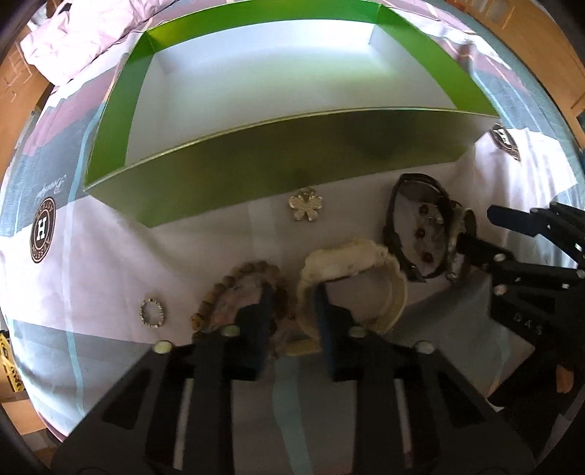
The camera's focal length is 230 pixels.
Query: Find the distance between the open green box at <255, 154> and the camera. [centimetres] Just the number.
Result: 10.0
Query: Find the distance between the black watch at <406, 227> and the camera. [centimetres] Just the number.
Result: 14.8
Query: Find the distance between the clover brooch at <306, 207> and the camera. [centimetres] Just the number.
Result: 14.1
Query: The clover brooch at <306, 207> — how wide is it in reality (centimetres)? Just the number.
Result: 2.1
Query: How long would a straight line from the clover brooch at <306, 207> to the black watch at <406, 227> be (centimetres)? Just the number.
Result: 7.5
